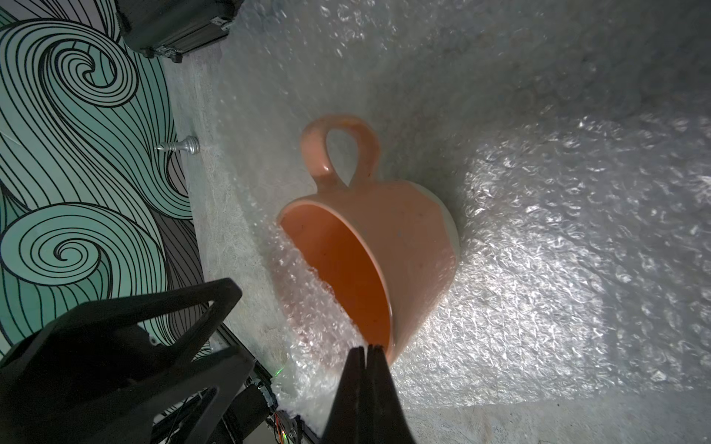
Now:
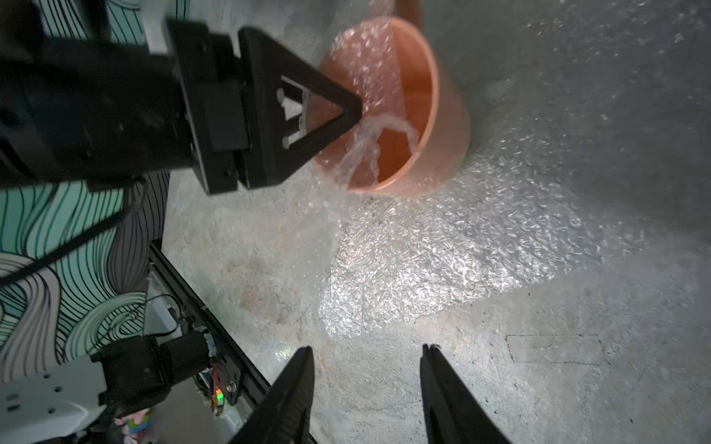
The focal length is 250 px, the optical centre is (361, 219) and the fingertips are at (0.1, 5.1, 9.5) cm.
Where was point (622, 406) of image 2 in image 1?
out of view
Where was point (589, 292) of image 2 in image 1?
[631, 416]
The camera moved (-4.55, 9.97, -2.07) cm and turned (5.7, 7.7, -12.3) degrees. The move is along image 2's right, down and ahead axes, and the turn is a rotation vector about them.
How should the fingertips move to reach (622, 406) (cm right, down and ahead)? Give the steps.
In image 1: out of view, so can't triangulate
Estimated depth ≈ 15.7 cm
Right of the camera ≈ 16.4 cm
Down from the camera ≈ 11.1 cm
Offset = (right, down, depth) − fingertips = (16.4, 11.1, 15.7) − (0.1, 5.1, 9.5) = (16.3, 6.0, 6.2) cm
If I closed now, would that point be between the fingertips? no
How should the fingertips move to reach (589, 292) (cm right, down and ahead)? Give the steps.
In image 1: (631, 416)
Lens distortion: small
With the camera's turn undone = (631, 416) rotated by (-5.7, -7.7, 12.3) degrees = (541, 483)
Parallax in y = 483 − 292 = 191 px
Pixels from centre = 483 − 219 = 264 px
Depth = (focal length × move down − pixels from centre × move ahead) / parallax = (250 × 9.97 − 264 × (-2.07)) / 191 = (2492.5 − (-546.48)) / 191 = 3038.98 / 191 = 15.9 cm
Right of the camera ≈ 14.5 cm
Down from the camera ≈ 4.4 cm
Offset = (right, down, depth) − fingertips = (14.5, 4.4, 15.9) − (0.1, 5.1, 9.5) = (14.4, -0.7, 6.4) cm
If I closed now, would that point be between the fingertips? no
